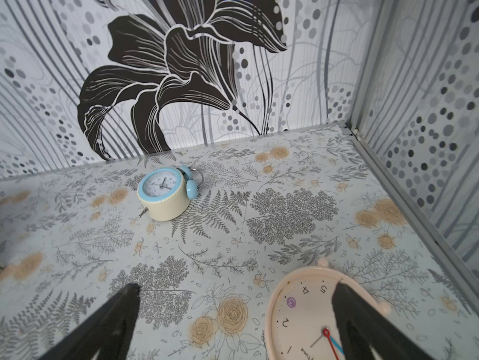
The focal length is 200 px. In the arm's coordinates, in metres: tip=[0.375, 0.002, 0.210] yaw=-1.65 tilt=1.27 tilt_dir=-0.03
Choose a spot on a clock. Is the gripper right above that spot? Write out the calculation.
Clock: pixel (299, 312)
Going straight down, the gripper lands at: (264, 357)
Error right in the picture ~ 0.043 m
Error up in the picture ~ 0.032 m
Picture right, in the arm's axes = (cos(yaw), sin(yaw)) = (cos(-1.65), sin(-1.65)) = (-0.079, -0.997)
Picture up, in the arm's axes = (-sin(yaw), cos(yaw)) = (0.997, -0.079)
Move = error right * picture right + error up * picture up = 0.043 * (-0.079, -0.997) + 0.032 * (0.997, -0.079) = (0.029, -0.045) m
Goal = tip + move = (0.375, 0.002) + (0.029, -0.045) = (0.404, -0.043) m
Distance to move = sqrt(0.029**2 + (-0.045)**2) = 0.054 m
Lined up (within 0.02 m)? 0.054 >= 0.02, so no
